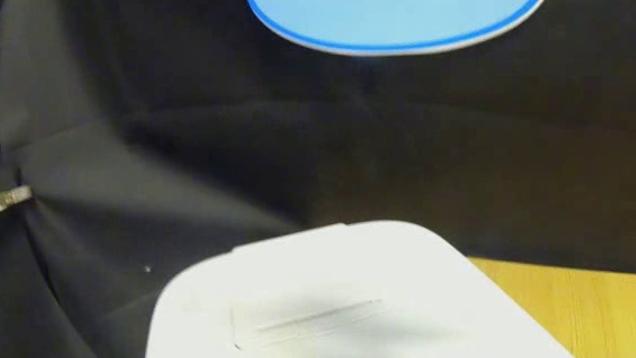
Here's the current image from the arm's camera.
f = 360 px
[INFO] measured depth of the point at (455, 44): 274 mm
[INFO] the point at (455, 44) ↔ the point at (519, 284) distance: 370 mm
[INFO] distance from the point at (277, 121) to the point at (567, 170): 328 mm
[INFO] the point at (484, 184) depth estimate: 363 mm
